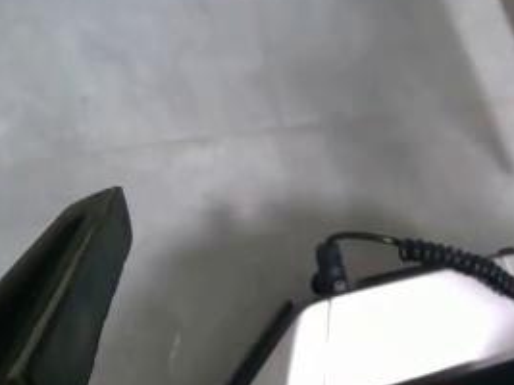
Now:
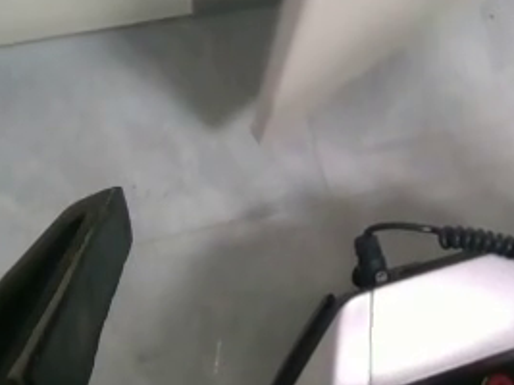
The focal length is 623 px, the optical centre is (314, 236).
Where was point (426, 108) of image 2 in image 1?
[380, 49]
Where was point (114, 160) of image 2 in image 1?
[67, 72]
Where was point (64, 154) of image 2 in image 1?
[14, 60]
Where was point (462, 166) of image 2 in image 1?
[413, 107]
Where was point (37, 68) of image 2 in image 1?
out of view
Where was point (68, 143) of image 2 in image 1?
[19, 49]
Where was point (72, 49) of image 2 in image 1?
out of view
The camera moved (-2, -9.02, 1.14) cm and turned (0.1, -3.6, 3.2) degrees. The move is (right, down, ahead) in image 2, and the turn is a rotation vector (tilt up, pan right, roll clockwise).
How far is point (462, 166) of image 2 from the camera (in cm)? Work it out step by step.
Same point in image 1: (413, 107)
Lens distortion: small
Without the rotation = (413, 107) rotated by (-0.1, 3.6, -3.2) degrees = (446, 100)
Parallax in y = 100 - 166 = -66 px
Pixels from centre = 100 - 236 = -136 px
Depth = (focal length · move down - pixels from centre · move ahead) / parallax = (623 · (-9.02) - (-136) · 1.14) / (-66) = (-5619.46 - (-155.04)) / (-66) = -5464.42 / (-66) = 82.8 cm
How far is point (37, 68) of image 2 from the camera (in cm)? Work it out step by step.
Same point in image 1: out of view, so can't triangulate
Depth ≈ 73.5 cm
